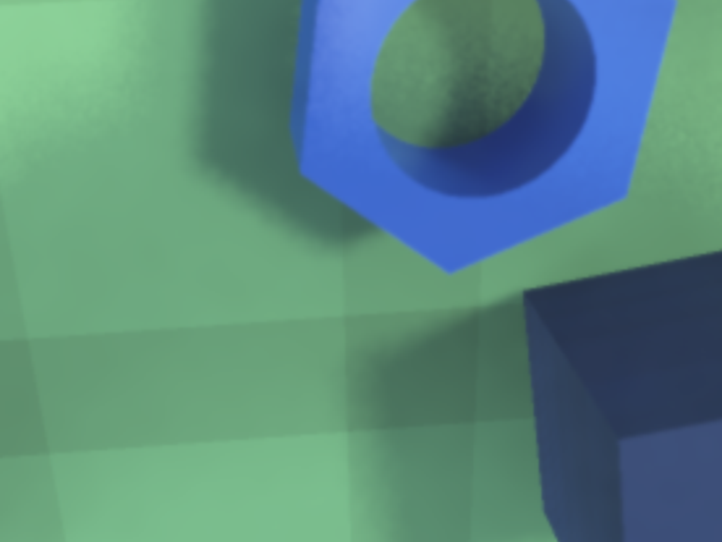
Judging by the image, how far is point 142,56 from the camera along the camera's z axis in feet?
0.284

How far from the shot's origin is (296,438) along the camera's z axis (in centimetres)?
10.3

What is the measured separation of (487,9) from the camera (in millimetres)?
89

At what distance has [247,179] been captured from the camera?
0.302 ft

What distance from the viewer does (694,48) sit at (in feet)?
0.304

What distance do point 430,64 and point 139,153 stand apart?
26 millimetres

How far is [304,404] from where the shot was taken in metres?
0.102

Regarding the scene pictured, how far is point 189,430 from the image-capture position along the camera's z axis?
101 millimetres

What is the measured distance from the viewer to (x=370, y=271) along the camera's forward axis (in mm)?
97

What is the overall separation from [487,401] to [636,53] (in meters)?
0.040

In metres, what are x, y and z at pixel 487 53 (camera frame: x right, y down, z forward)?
(0.011, -0.019, 0.090)

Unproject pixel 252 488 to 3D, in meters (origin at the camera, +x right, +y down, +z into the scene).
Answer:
(-0.011, 0.023, 0.105)
